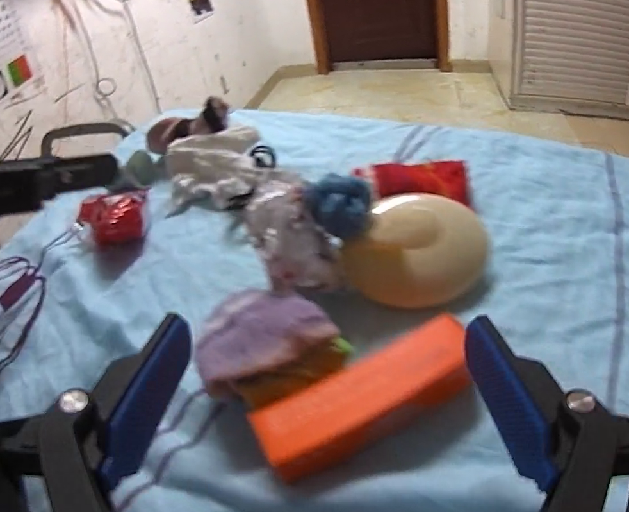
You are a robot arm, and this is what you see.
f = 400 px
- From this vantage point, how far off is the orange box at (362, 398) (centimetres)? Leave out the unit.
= 13.7
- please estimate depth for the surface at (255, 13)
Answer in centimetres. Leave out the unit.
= 214.3
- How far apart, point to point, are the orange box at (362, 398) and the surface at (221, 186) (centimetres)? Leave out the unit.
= 18.8
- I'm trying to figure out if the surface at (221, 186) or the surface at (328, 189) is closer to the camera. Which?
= surface at (328, 189)
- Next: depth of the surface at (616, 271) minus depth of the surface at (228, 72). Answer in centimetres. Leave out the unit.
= -173.7
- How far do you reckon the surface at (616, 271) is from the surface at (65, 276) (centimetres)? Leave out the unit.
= 35.2
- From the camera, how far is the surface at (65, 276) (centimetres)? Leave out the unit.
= 23.9
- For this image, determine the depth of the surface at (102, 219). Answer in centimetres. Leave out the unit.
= 24.5
